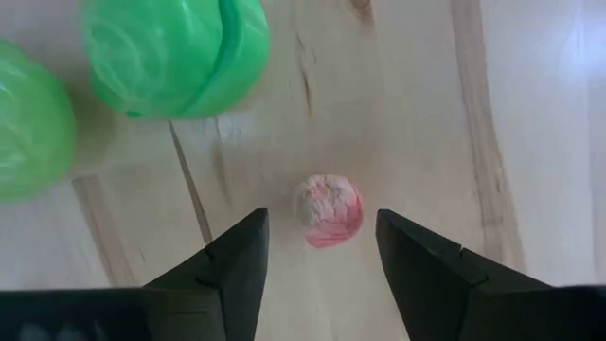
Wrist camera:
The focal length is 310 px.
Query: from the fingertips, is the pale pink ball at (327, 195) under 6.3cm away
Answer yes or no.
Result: yes
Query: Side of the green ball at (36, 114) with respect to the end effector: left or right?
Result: left
